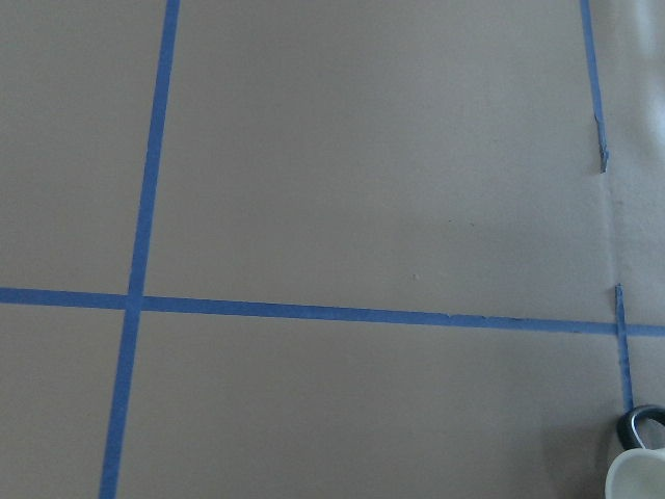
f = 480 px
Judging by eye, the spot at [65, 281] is 12.7 in from the camera.
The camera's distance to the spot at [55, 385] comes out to 12.1 in.
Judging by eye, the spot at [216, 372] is 13.1 in from the camera.
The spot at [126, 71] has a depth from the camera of 14.2 in.
